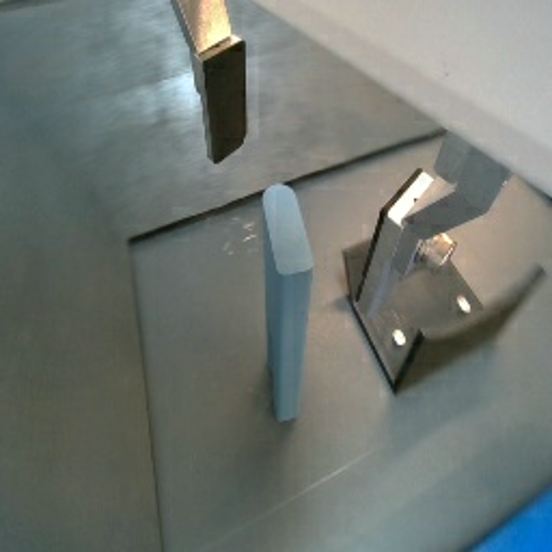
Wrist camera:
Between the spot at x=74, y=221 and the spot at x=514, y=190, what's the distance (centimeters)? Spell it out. Fifty-one centimetres.
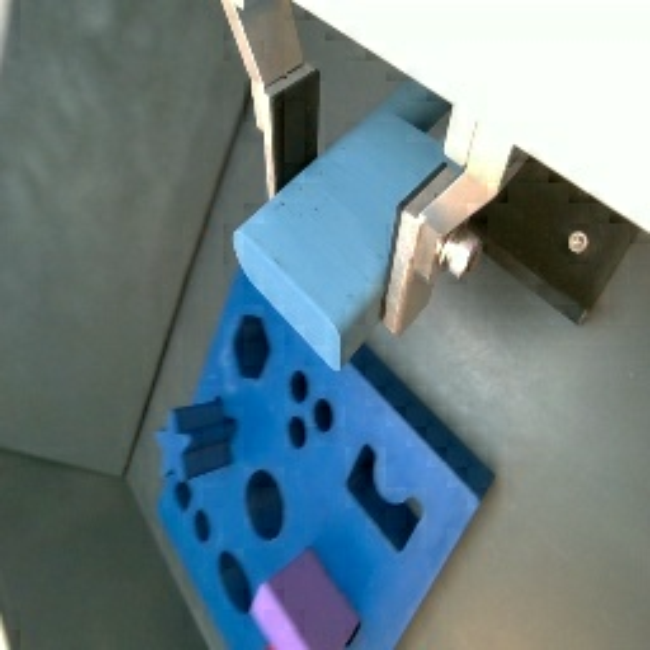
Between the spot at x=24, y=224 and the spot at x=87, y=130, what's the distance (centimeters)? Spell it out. Ten centimetres.
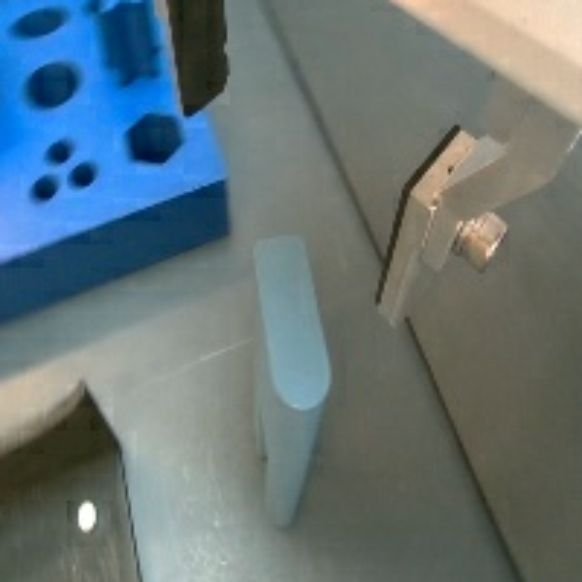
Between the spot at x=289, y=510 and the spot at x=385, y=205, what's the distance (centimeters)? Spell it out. Nineteen centimetres.
